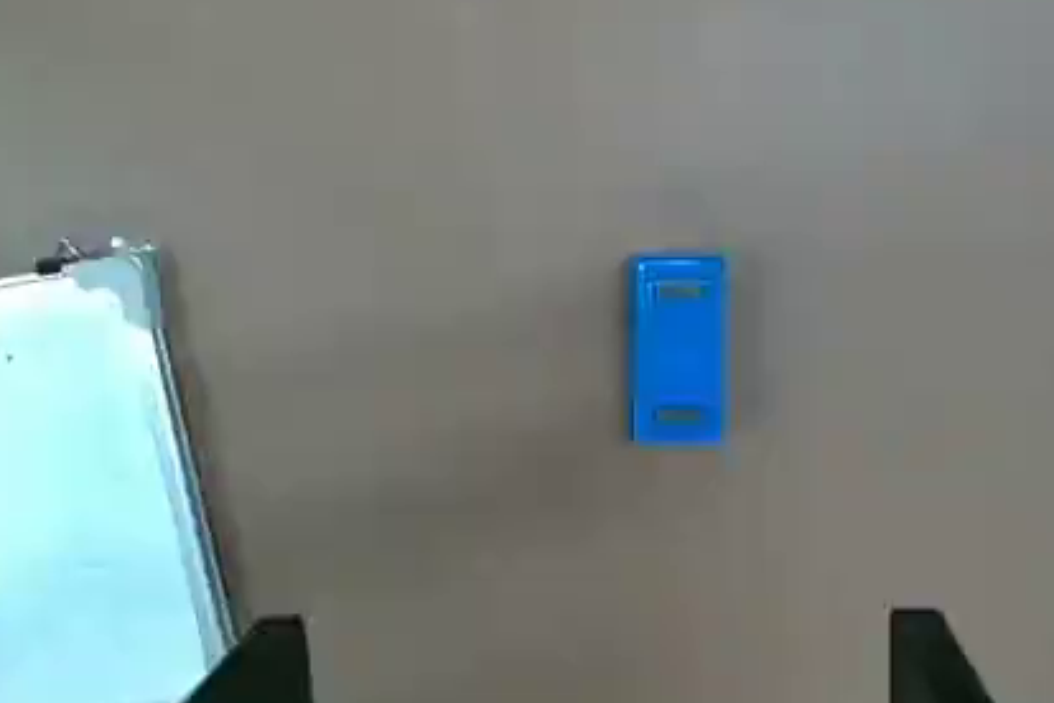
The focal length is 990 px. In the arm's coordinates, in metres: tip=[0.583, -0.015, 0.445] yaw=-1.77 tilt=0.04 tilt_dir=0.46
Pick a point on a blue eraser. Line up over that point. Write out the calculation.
Blue eraser: at (678, 291)
Spot straight below the gripper: (668, 309)
Offset right in the picture: about 0.006 m
Offset up in the picture: about 0.010 m
Picture right, in the arm's axes = (cos(yaw), sin(yaw)) = (cos(-1.77), sin(-1.77)) = (-0.198, -0.980)
Picture up, in the arm's axes = (-sin(yaw), cos(yaw)) = (0.980, -0.198)
Move = offset right * picture right + offset up * picture up = 0.006 * (-0.198, -0.980) + 0.010 * (0.980, -0.198) = (0.009, -0.008) m
New position = tip + move = (0.583, -0.015) + (0.009, -0.008) = (0.592, -0.023) m
Length of the move = sqrt(0.009^2 + (-0.008)^2) = 0.012 m
Lined up before moving (within 0.02 m)? 0.012 < 0.02, so yes
